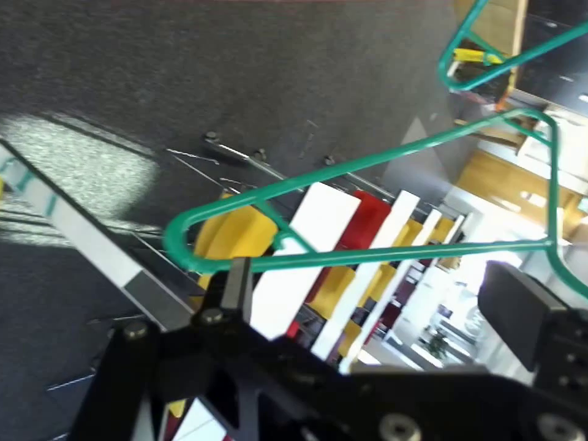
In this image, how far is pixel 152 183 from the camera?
2143 mm

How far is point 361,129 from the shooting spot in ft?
13.194

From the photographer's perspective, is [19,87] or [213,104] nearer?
[19,87]

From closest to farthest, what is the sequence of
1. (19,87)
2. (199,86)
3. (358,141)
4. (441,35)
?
(19,87)
(199,86)
(358,141)
(441,35)

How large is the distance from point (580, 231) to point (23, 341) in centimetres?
833.7

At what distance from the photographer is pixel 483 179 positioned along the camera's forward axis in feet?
27.064

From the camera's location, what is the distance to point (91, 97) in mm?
1627

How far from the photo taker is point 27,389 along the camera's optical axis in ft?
7.092

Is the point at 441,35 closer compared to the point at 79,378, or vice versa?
the point at 79,378

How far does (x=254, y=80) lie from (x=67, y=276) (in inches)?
56.47

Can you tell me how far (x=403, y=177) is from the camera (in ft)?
19.940

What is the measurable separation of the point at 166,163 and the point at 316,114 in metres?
1.399

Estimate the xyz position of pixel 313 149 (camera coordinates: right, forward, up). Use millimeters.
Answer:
(162, 3440, 581)

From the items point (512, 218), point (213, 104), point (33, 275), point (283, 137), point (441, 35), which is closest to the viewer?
point (33, 275)

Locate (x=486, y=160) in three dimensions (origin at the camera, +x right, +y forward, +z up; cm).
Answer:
(376.3, 831.9, 117.1)

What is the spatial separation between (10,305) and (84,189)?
62.1cm

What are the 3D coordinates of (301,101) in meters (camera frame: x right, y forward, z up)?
(0.048, 2.907, 0.823)

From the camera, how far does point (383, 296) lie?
3.550 metres

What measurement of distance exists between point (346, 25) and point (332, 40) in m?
0.165

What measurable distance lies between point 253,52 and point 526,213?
23.609ft

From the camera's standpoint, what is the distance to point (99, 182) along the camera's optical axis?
187.0 centimetres

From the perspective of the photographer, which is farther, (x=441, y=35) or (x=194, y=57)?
(x=441, y=35)

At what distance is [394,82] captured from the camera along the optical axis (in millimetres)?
4089
